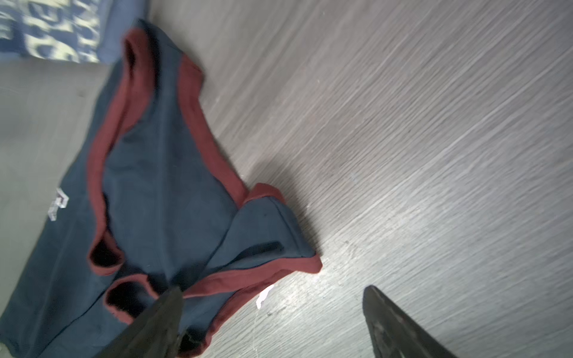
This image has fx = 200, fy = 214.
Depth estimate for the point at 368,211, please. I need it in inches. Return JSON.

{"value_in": 6.2}

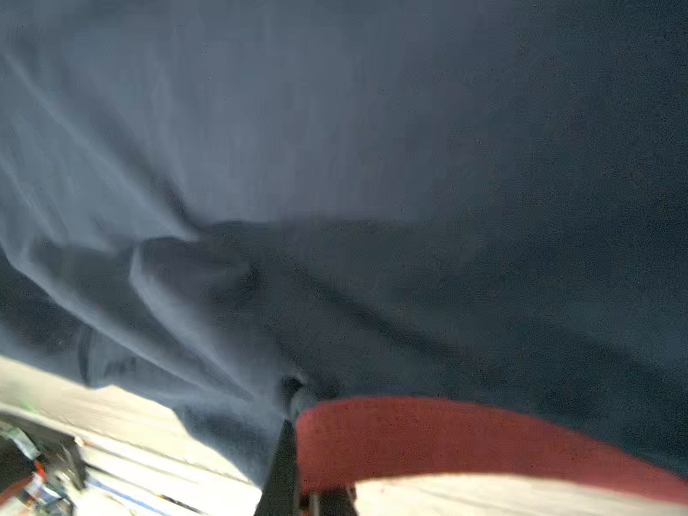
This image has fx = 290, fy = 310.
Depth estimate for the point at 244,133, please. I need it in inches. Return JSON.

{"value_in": 4.6}

